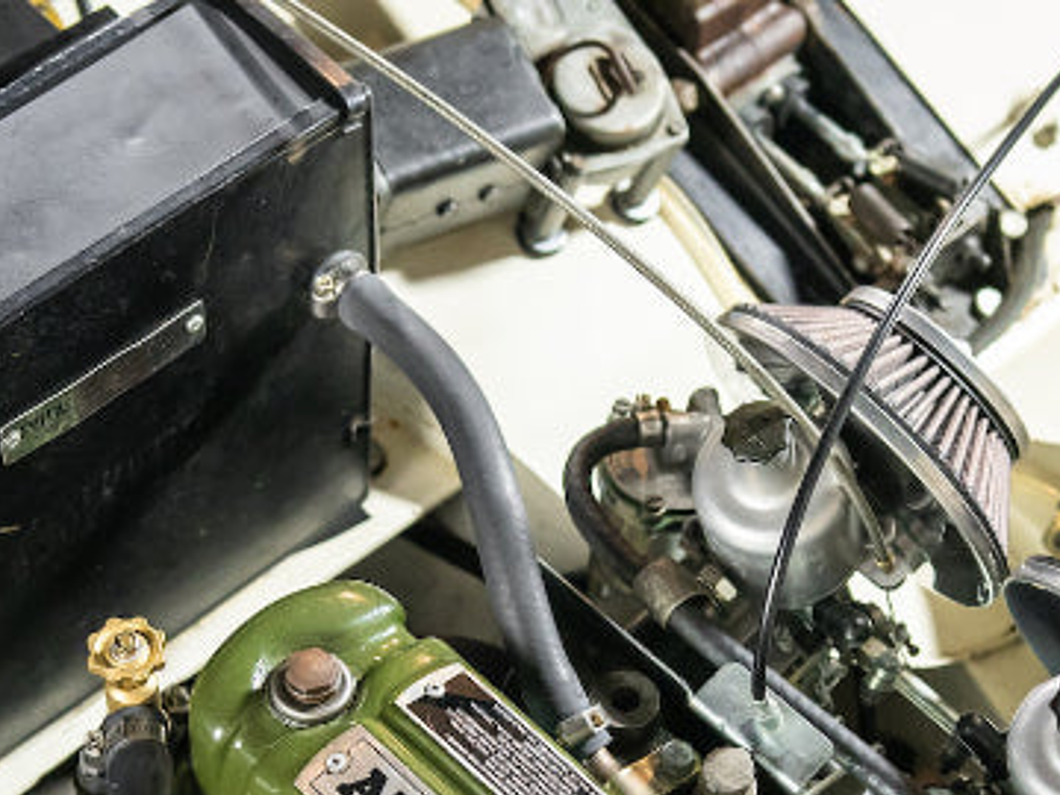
Query: Is the point at [914, 248] in front of the point at [163, 563], as seen from the camera?
Result: No
Query: How far off is the rubber radiator hose at [484, 487] from whoever took this picture?
Result: 1.43 meters
Query: depth of the point at [884, 45]
Result: 1.81 meters
Query: How far off is the rubber radiator hose at [484, 487] from the point at [914, 248]?
Result: 0.40 meters
Query: In this picture, how far from the camera is the point at [89, 107]?
Result: 1.38 meters
Query: how far is it the point at [163, 563] to the point at [89, 107]
Result: 0.21 meters
